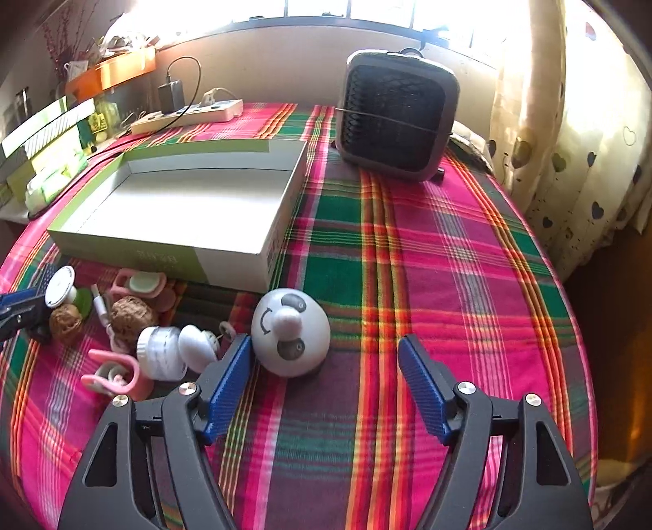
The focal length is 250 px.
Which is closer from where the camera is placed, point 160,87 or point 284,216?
point 284,216

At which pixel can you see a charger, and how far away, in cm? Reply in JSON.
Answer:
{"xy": [172, 97], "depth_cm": 32.4}

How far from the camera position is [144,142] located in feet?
1.033

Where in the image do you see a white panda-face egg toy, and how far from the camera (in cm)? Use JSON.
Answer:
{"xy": [291, 330], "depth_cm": 10.7}

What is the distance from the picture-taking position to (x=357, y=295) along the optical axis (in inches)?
5.86

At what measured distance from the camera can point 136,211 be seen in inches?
7.35

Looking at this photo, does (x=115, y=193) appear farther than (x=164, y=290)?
Yes

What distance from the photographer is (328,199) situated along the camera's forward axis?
20.9cm

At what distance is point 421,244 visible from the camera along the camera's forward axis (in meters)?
0.181

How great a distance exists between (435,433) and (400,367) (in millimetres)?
46

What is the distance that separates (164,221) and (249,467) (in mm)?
190

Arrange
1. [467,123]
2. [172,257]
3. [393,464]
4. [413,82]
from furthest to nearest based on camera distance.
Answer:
[467,123] → [413,82] → [172,257] → [393,464]

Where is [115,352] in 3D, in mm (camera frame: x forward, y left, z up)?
(98, 116, -43)

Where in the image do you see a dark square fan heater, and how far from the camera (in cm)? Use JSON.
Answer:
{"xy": [397, 112], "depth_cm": 18.7}

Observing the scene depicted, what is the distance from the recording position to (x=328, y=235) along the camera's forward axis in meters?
0.179

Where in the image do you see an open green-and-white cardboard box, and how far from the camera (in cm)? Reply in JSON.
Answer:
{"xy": [293, 175], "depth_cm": 16.6}

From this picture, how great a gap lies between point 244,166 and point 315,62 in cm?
39.8

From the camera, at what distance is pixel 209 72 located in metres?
0.419

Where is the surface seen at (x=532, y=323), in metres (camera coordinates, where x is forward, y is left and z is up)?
(0.141, -0.161, -0.038)

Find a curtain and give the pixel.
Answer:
(570, 135)

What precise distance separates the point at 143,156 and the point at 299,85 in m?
0.400

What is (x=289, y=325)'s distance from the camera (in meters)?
0.106

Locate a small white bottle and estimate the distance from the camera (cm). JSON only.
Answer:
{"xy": [160, 353], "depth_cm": 9.2}
